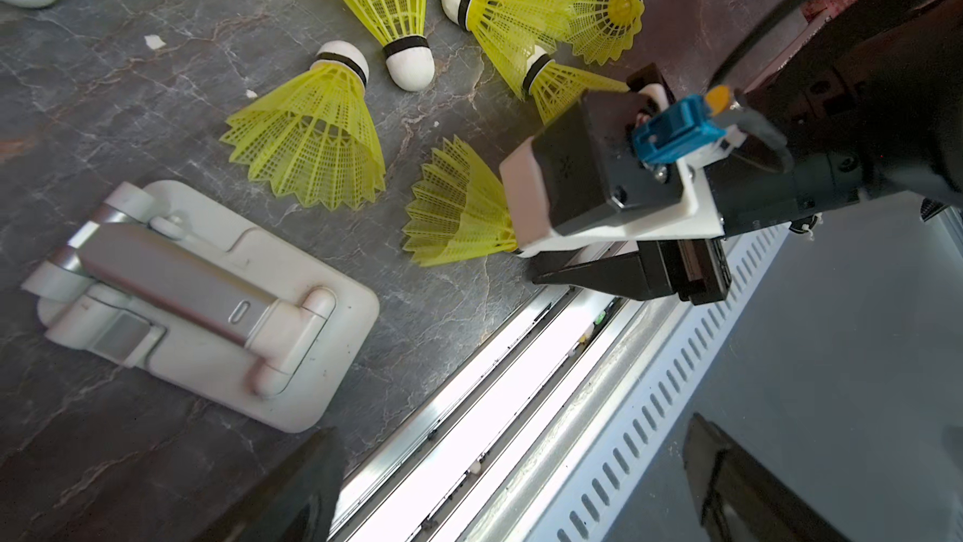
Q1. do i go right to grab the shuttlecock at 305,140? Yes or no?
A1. no

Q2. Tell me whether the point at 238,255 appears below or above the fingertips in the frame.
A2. In the frame, the point at 238,255 is above the fingertips.

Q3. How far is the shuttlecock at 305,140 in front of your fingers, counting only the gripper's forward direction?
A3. 0.124 m along the approach axis.

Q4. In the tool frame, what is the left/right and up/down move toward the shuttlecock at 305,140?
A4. Move the gripper 0.107 m left and 0.045 m up.

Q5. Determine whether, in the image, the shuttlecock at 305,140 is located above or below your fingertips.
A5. The shuttlecock at 305,140 appears above the fingertips in the image.

